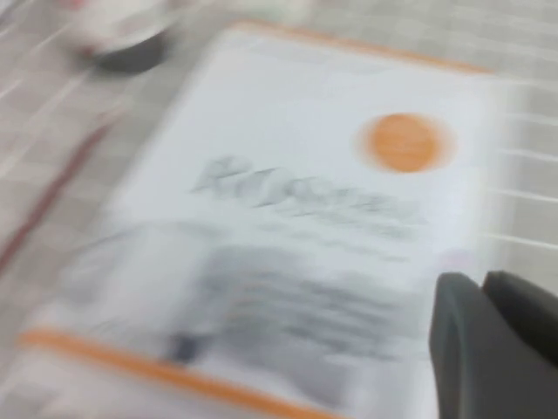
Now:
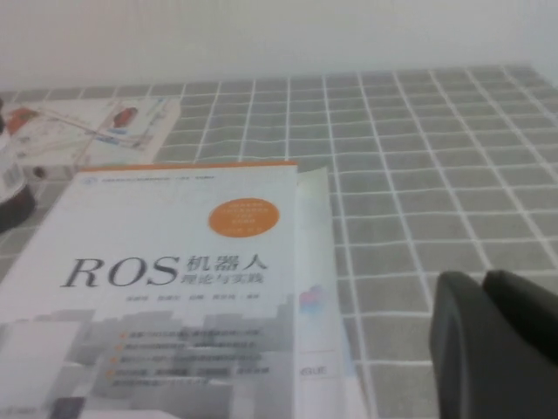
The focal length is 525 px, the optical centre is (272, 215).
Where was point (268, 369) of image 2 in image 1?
[395, 358]
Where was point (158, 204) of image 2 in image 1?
[301, 101]
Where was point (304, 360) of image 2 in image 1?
hidden
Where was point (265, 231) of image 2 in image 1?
[420, 170]
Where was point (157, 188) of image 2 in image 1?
[302, 76]
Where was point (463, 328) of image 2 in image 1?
on the gripper
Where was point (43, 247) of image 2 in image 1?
[176, 132]
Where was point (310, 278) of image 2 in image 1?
[460, 238]
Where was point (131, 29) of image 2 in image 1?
out of view
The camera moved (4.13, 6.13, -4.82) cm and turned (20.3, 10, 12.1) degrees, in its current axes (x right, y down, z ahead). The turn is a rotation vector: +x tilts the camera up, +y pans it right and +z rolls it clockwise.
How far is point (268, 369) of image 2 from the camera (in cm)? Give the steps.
Same point in image 1: (395, 358)
Lens distortion: small
With the camera's turn undone = (395, 358) rotated by (-20.3, -10, -12.1) degrees = (366, 554)
Shift in y = 554 - 369 = 185 px
Pixels from centre = 554 - 215 = 339 px
Depth = (focal length * move down - pixels from centre * move ahead) / shift = (525 * 6.13 - 339 * (-4.82)) / 185 = (3218.25 - (-1633.98)) / 185 = 4852.23 / 185 = 26.2 cm
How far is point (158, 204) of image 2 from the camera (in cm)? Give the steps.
Same point in image 1: (301, 101)
Lens distortion: small
With the camera's turn undone = (301, 101) rotated by (-20.3, -10, -12.1) degrees = (204, 294)
Shift in y = 294 - 204 = 90 px
Pixels from centre = 294 - 215 = 79 px
Depth = (focal length * move down - pixels from centre * move ahead) / shift = (525 * 6.13 - 79 * (-4.82)) / 90 = (3218.25 - (-380.78)) / 90 = 3599.03 / 90 = 40.0 cm
